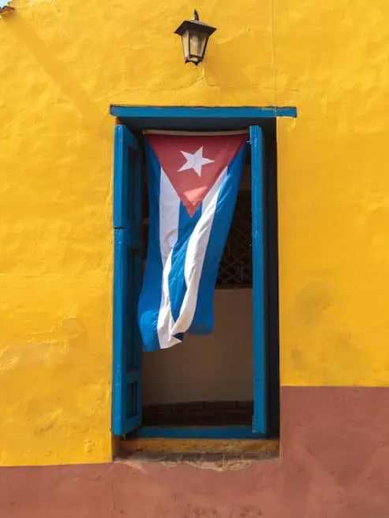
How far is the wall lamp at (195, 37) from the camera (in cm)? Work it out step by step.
Opposite edges: (216, 28), (184, 62)
Actual span: about 33.3 cm
Span in pixels = sqrt((216 - 184)^2 + (62 - 28)^2) = 47 px
Focal length: about 640 px
Distance = focal length * actual span / span in pixels = 640 * 33.3 / 47 = 453.4 cm
